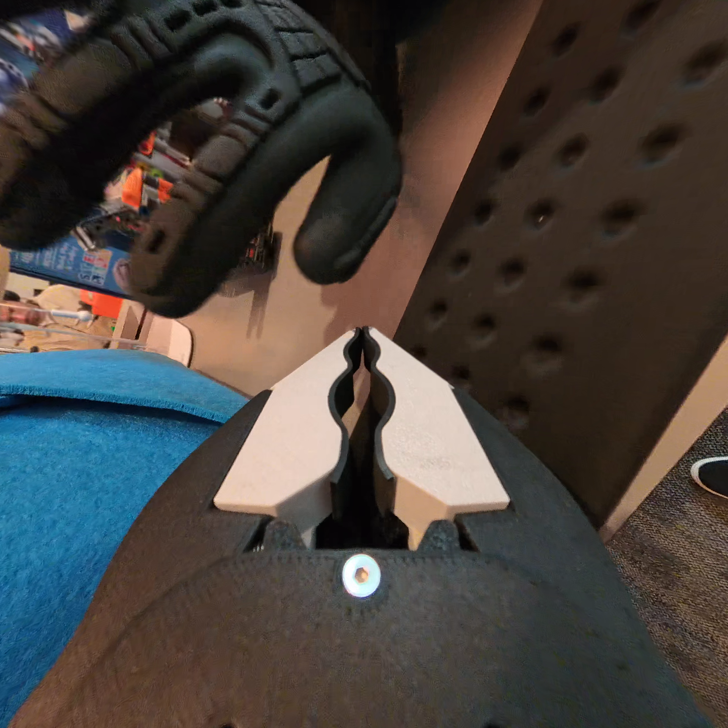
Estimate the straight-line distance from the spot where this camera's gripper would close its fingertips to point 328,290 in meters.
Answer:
0.074

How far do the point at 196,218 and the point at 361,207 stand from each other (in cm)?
4.7

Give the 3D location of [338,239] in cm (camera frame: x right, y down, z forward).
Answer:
(-0.8, -4.0, 9.7)

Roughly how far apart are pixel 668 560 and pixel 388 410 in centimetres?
120.3

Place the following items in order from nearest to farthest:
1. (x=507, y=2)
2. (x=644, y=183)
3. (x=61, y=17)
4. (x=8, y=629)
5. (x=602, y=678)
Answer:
(x=602, y=678), (x=8, y=629), (x=644, y=183), (x=507, y=2), (x=61, y=17)

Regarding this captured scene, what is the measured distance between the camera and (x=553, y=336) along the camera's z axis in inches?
3.89

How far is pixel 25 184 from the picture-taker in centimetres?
7.7

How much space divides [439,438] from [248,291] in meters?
0.258

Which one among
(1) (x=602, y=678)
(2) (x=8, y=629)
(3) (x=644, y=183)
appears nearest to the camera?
(1) (x=602, y=678)

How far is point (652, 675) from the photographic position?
4.2 centimetres

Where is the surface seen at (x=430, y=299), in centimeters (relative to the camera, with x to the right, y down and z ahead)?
(3.0, -2.9, 13.7)

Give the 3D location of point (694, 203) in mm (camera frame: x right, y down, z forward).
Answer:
(88, -43, 81)

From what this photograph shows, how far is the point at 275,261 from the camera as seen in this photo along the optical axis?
26.1cm

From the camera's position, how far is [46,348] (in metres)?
1.033

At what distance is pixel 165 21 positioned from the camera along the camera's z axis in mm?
76

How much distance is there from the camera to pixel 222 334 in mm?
311

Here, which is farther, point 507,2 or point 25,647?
point 507,2

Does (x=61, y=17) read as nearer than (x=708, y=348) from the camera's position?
No

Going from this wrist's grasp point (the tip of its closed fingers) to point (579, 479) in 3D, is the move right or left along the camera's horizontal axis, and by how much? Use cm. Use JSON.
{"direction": "right", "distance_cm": 6.3}

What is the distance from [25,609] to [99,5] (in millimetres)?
146

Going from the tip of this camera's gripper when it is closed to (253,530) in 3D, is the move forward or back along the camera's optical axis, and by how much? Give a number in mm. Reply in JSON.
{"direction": "back", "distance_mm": 93}

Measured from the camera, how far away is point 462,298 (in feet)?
0.409

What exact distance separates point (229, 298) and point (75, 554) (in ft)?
0.868

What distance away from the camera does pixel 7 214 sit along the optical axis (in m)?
0.079

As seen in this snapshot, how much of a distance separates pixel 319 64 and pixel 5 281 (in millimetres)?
368

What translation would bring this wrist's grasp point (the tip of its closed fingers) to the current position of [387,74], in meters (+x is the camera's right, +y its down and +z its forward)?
(0.012, -0.131, 0.003)
